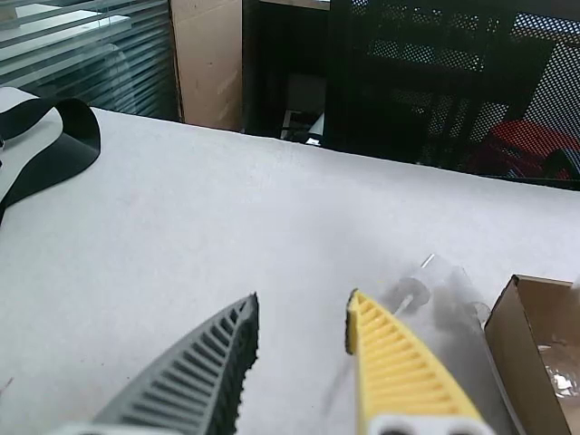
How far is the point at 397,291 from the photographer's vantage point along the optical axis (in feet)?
1.058

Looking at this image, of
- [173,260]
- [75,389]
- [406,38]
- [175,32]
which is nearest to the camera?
[75,389]

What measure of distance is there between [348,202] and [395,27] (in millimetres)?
306

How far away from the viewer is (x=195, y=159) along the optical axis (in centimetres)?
45.7

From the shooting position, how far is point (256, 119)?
1.917m

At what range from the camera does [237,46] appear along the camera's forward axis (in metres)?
1.503

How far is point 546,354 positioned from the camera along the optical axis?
11.14 inches

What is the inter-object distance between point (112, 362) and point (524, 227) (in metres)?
0.385

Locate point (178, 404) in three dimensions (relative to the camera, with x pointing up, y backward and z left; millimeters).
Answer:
(-38, -84, 23)

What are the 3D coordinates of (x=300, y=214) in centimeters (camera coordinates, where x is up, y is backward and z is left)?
(0.4, -39.4, -0.9)

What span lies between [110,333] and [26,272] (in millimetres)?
93

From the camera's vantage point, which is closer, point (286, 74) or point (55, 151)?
point (55, 151)

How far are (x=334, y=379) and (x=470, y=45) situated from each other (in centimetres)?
49.8

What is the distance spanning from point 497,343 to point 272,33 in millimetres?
1878

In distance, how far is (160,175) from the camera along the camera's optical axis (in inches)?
16.78

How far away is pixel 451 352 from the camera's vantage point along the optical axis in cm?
28.2

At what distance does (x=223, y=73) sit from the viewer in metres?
1.446

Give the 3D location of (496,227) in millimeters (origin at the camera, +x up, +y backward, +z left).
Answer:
(-8, -405, -202)

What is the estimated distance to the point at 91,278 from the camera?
30.8cm

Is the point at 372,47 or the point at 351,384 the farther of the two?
the point at 372,47

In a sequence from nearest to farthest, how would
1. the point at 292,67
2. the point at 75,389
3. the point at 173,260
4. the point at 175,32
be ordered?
the point at 75,389 → the point at 173,260 → the point at 175,32 → the point at 292,67

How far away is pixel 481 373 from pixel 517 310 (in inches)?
2.11
